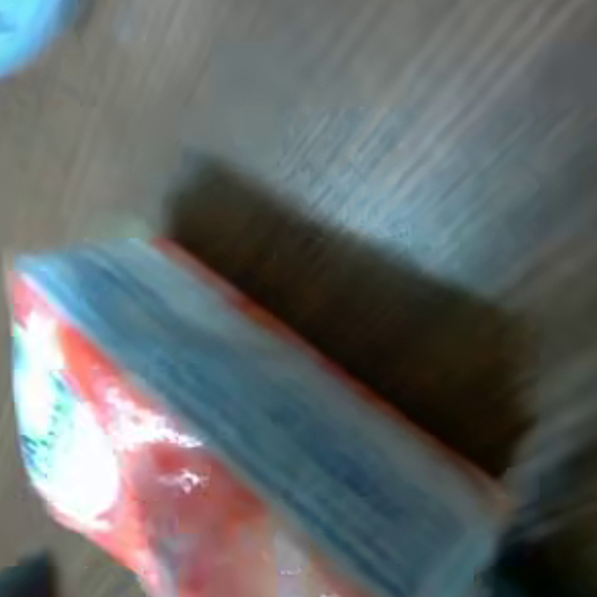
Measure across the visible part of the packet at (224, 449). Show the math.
Real size ≈ 4.2 cm
Opposite edges: (133, 570), (304, 344)
Size in pixels = √((304 − 133)² + (570 − 344)²) = 283 px
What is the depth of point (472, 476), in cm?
8.5
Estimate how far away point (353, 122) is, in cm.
8.7
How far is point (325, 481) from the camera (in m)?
0.08
